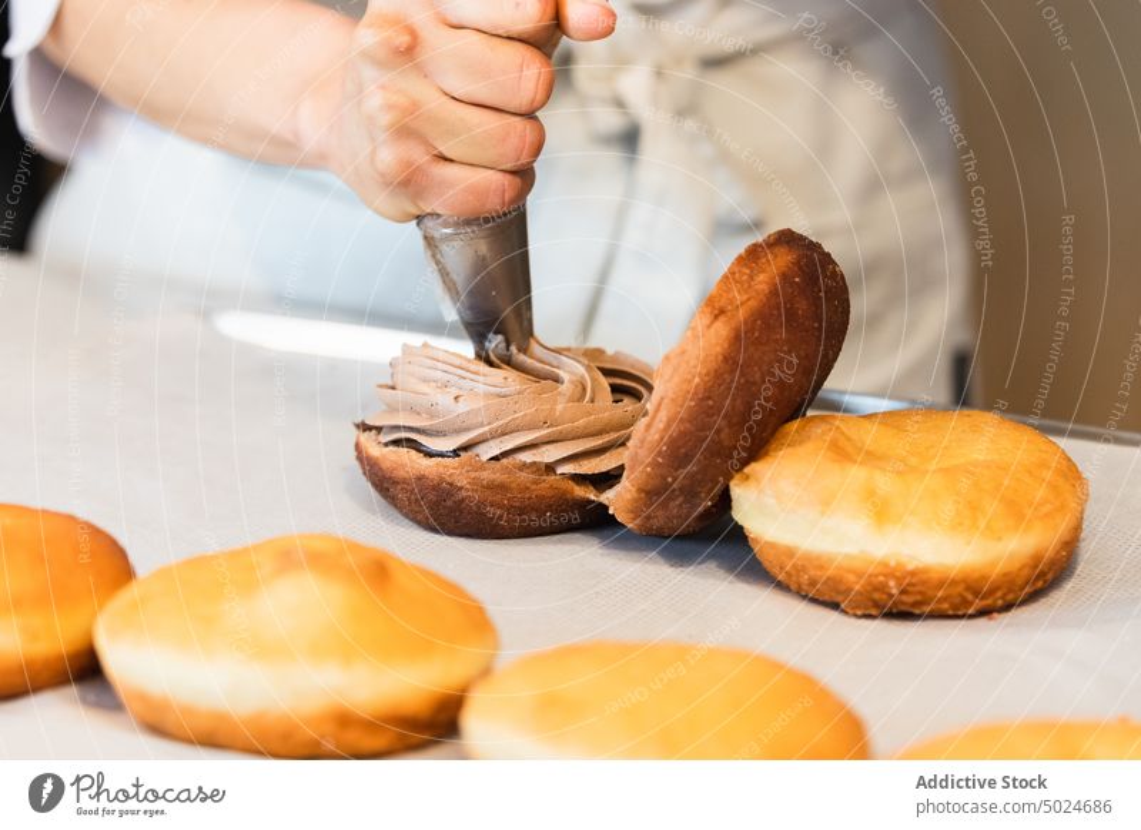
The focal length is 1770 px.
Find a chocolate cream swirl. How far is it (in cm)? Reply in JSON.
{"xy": [518, 405], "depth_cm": 46.6}
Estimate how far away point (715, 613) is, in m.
0.413
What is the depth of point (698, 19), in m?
0.576
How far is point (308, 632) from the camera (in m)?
0.375
